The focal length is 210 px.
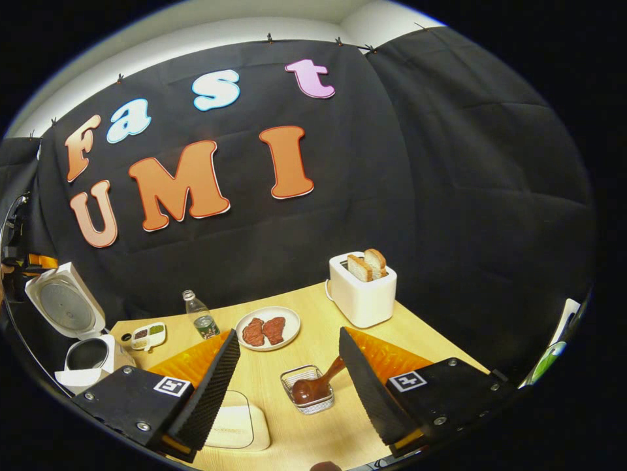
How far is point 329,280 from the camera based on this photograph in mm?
904

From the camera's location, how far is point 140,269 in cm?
64.9

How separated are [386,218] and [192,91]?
1.028 m

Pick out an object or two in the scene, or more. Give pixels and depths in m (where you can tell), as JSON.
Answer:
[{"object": "small bottle", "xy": [201, 317], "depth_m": 0.443}, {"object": "white toaster", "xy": [362, 288], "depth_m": 0.453}, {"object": "wooden table", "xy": [426, 341], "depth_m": 0.394}, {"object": "cooker", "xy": [86, 359]}, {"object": "cream rounded box", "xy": [234, 425]}, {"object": "condiment dish", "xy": [147, 335], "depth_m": 0.497}]

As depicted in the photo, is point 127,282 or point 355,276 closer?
point 355,276

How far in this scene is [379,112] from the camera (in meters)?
0.761

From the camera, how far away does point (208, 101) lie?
1.854 feet

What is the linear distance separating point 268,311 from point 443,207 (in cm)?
78.7

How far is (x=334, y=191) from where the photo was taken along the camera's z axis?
0.809 meters

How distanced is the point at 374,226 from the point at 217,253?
0.666 metres

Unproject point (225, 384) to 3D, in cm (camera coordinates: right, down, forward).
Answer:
(-4.7, 9.9, 8.4)

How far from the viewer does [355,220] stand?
2.839 feet

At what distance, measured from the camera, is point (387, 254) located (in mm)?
949

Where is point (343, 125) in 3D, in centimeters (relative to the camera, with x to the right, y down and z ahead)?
(14.0, -50.6, 74.9)

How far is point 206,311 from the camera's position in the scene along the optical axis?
0.458m

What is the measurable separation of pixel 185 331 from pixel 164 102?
100.8 centimetres

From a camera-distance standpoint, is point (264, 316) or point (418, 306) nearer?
point (264, 316)
